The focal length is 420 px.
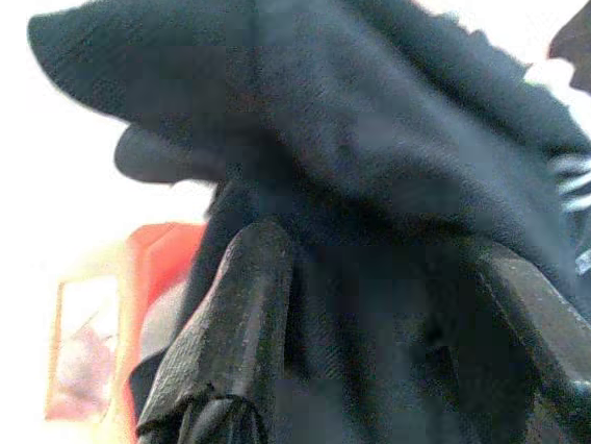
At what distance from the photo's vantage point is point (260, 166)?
9.6 centimetres

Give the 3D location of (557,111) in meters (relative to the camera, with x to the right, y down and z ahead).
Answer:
(0.070, -0.030, 0.113)

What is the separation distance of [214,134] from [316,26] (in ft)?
0.10

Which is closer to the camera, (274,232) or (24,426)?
(274,232)

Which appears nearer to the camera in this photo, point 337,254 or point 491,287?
point 491,287

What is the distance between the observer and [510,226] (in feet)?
0.28

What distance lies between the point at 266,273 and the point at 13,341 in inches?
31.33

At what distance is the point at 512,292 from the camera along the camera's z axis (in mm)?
65

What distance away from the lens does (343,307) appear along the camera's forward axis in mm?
99

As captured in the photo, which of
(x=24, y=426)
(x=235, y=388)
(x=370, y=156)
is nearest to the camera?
(x=235, y=388)

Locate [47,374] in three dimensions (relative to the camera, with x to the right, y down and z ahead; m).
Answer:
(-0.423, 0.260, 0.709)

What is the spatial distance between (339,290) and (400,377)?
0.93 inches

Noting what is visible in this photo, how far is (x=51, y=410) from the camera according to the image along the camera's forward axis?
1.977 ft

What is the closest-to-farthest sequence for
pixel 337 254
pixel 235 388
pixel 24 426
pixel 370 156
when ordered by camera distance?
pixel 235 388
pixel 370 156
pixel 337 254
pixel 24 426

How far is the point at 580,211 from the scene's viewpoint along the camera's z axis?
135 mm

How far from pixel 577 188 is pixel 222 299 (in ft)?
0.39

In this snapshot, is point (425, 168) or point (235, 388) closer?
point (235, 388)

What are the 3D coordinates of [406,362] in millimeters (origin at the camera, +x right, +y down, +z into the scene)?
(25, 32, 96)

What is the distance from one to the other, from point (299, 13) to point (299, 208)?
42 mm

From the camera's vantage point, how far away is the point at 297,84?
73mm

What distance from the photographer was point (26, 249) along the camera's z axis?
0.73 meters

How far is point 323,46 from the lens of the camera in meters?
0.07

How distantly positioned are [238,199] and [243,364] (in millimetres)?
54
